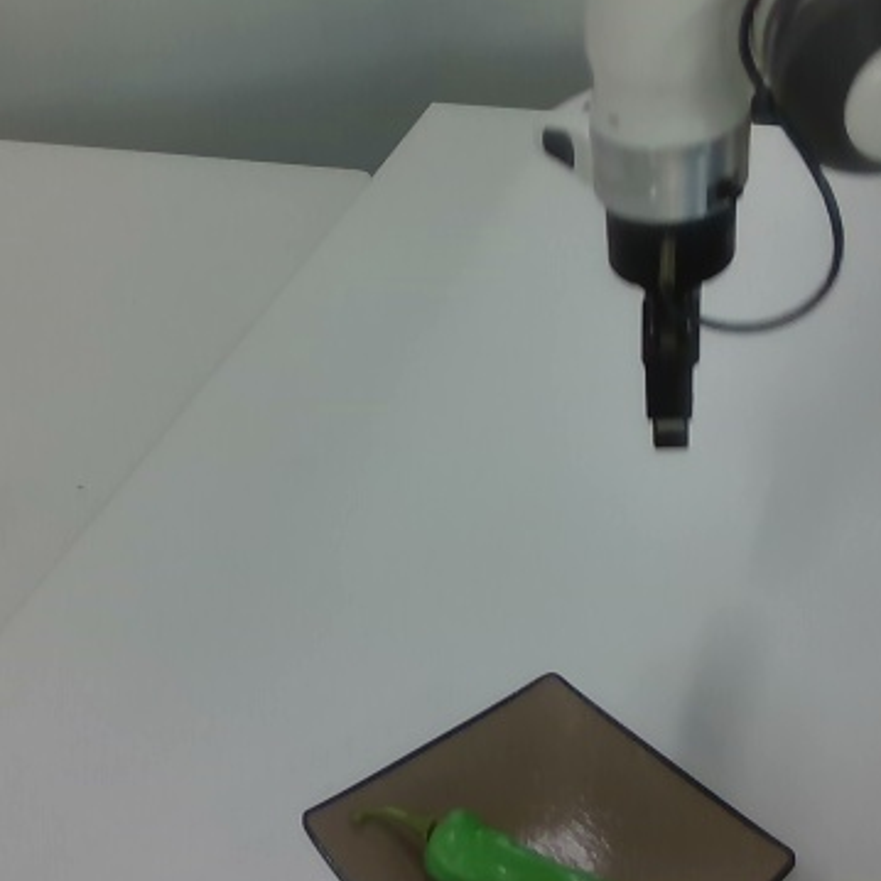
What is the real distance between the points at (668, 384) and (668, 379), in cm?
0.3
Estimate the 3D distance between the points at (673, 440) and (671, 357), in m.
0.081
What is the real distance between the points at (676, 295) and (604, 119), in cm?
12.0
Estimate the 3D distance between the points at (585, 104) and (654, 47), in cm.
11.7
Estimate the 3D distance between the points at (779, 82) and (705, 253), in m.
0.151
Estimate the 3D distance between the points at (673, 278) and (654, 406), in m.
0.077
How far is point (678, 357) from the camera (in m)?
0.876
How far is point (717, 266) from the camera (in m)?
0.879
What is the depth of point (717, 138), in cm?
80.9
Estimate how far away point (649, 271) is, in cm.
87.7
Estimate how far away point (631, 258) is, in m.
0.879
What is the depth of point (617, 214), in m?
0.874
